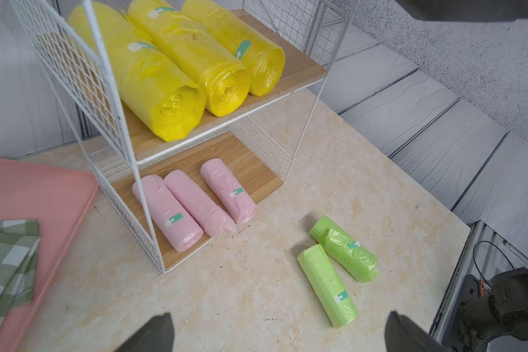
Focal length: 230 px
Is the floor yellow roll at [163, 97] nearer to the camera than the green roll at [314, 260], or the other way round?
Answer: Looks like the floor yellow roll.
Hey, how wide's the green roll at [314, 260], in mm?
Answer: Best guess: 47 mm.
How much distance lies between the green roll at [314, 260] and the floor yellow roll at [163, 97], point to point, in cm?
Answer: Approximately 33.5 cm.
